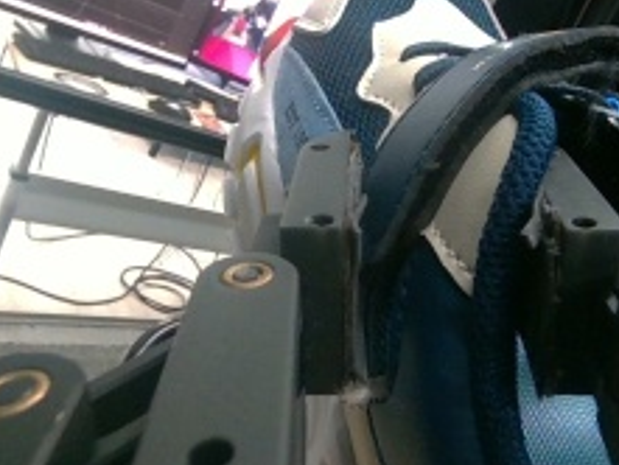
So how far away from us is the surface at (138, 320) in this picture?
2.031 meters
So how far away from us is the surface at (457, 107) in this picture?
0.087 meters
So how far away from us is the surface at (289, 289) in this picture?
0.075 meters
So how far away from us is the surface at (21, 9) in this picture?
1.446 meters
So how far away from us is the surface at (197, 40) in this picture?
1.754 meters
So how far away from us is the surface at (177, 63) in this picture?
1.760 meters
